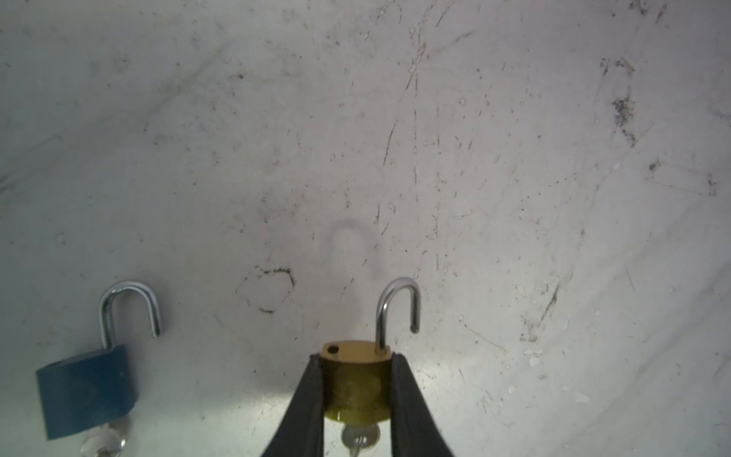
**In terms of depth, which comes first from the camera: point 460,86 or point 133,275?**
point 133,275

**Based on this photo, what's the distance between point 460,86 and the small brass padlock at 354,380? Give it in millimetres. Roughly is fine. Number only.**
135

**Which of point 362,436 and point 607,109 is the camera farther from?**
point 607,109

